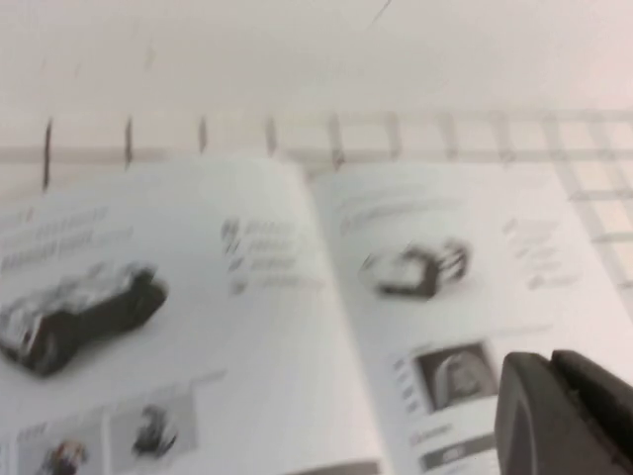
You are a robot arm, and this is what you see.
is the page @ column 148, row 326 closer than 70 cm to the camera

yes

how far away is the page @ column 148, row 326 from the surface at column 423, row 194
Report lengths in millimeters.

It's about 242 mm.

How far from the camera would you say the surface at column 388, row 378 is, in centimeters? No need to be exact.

That's 36 cm.

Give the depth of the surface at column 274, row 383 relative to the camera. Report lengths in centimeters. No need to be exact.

It's about 31 cm away.

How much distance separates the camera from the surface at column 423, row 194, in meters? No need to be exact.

About 0.46 m from the camera.

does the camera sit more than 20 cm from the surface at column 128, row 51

yes

